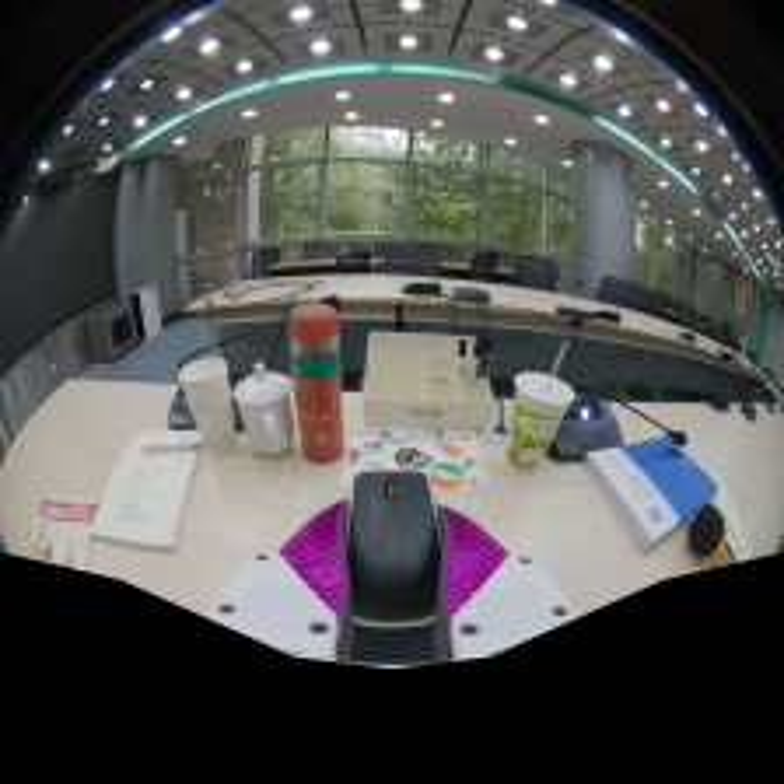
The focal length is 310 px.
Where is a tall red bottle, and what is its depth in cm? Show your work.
Position in the image: (316, 379)
Edges: (294, 385), (336, 384)
Size in the image = √((336 - 294)² + (385 - 384)²) = 42 px
True size ≈ 5.5 cm
Distance = focal length · true size / size in the image = 310 · 5.5 / 42 = 40.6 cm
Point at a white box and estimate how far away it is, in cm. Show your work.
Position in the image: (425, 379)
Edges: (365, 381), (488, 381)
Size in the image = 488 - 365 = 123 px
True size ≈ 22.1 cm
Distance = focal length · true size / size in the image = 310 · 22.1 / 123 = 55.7 cm
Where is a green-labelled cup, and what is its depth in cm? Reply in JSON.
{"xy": [537, 418], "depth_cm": 37.7}
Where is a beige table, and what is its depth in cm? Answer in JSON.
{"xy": [211, 554], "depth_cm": 27.7}
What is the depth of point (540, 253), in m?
4.796
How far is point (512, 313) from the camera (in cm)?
151.3
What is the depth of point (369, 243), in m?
4.673
